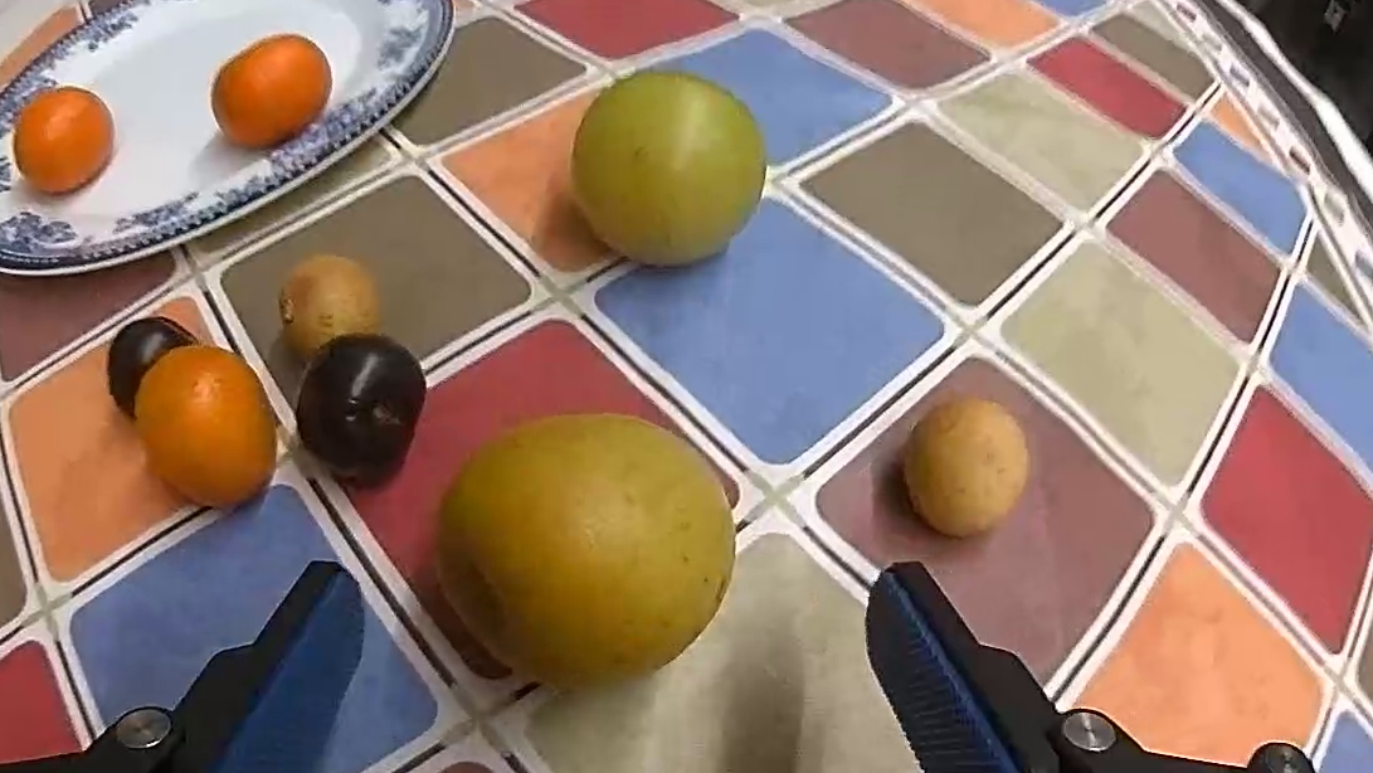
1. Say someone nudges the blue-rimmed white plate at column 375, row 9 straight away from the middle of the picture. Would it slide right or left?
[a] right
[b] left
[b] left
2. If this photo were cropped to just its right half, would most of the orange at column 271, row 88 survive the crop?
[a] yes
[b] no
[b] no
3. When rendering a z-buffer whose values increase with distance from the camera, which has the larger value, the orange at column 271, row 88 or the green fruit at column 585, row 543?
[a] the orange
[b] the green fruit
[a] the orange
4. A person faces the camera. To push the green fruit at column 585, row 543 toward the orange at column 271, row 88, which way should they slide it, their left or right?
[a] left
[b] right
[b] right
